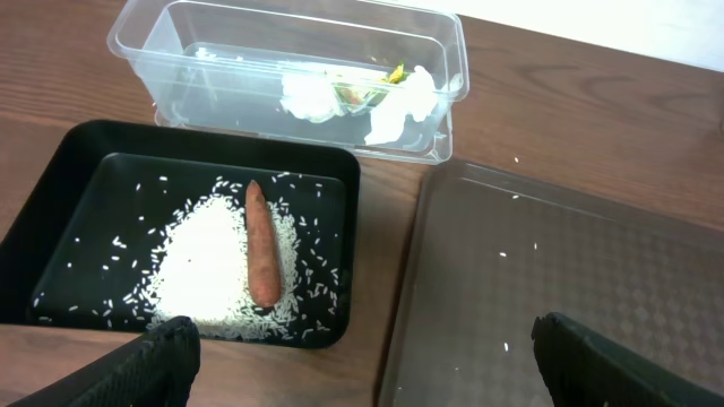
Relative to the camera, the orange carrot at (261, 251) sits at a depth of 0.313 m.
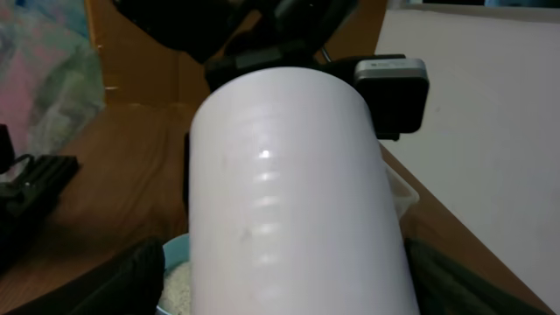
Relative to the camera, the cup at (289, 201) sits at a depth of 0.076 m.
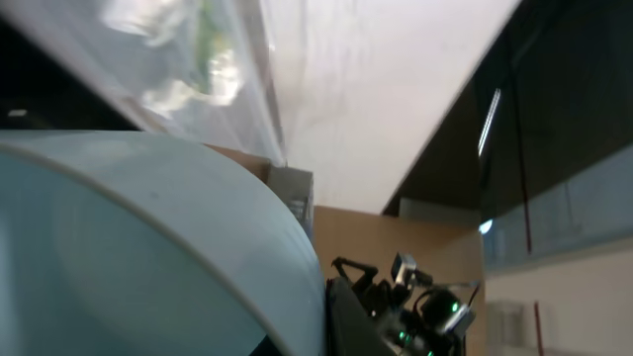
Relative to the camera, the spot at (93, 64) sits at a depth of 0.182 m.
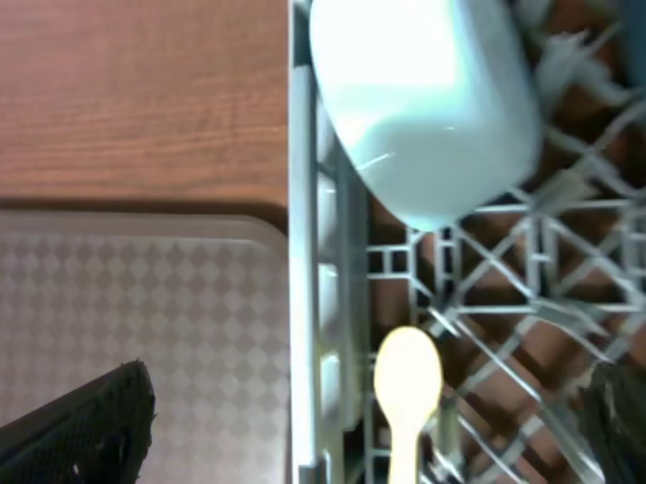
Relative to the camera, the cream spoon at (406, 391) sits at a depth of 0.220 m.
